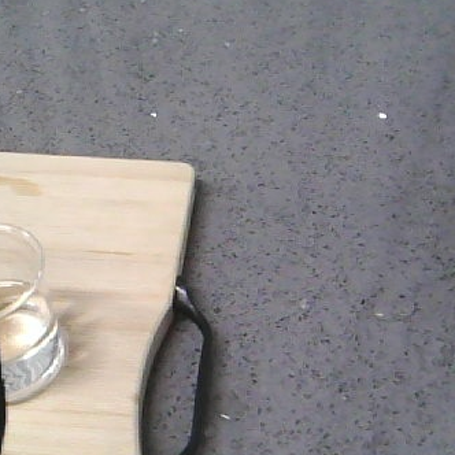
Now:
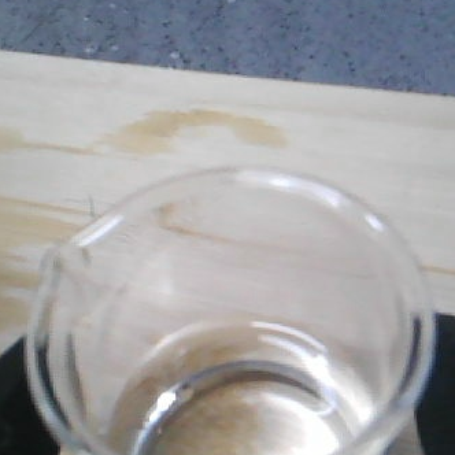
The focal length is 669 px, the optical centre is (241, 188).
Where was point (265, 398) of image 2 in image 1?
[13, 314]
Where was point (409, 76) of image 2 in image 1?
[125, 142]
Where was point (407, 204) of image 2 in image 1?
[100, 221]
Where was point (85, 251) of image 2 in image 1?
out of view
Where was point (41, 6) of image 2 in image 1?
out of view
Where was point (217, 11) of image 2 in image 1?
[9, 101]
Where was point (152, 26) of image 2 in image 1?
out of view
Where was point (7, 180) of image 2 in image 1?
out of view
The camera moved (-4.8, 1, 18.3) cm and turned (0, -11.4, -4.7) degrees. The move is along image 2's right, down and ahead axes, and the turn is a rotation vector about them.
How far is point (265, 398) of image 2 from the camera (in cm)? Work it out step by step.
In image 1: (13, 314)
Lens distortion: small
Without the rotation = (13, 314) rotated by (0, 11.4, 4.7) degrees = (145, 295)
Shift in x = 145 - 265 = -120 px
Pixels from centre = 145 - 241 = -96 px
Depth = (focal length * move right - pixels from centre * move ahead) / shift = (669 * (-4.8) - (-96) * 18.3) / (-120) = (-3211.2 - (-1756.8)) / (-120) = -1454.4 / (-120) = 12.1 cm
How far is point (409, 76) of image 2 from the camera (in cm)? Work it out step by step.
In image 1: (125, 142)
Lens distortion: small
Without the rotation = (125, 142) rotated by (0, 11.4, 4.7) degrees = (263, 139)
Shift in x = 263 - 409 = -146 px
Pixels from centre = 263 - 241 = 22 px
Depth = (focal length * move right - pixels from centre * move ahead) / shift = (669 * (-4.8) - 22 * 18.3) / (-146) = (-3211.2 - 402.6) / (-146) = -3613.8 / (-146) = 24.8 cm
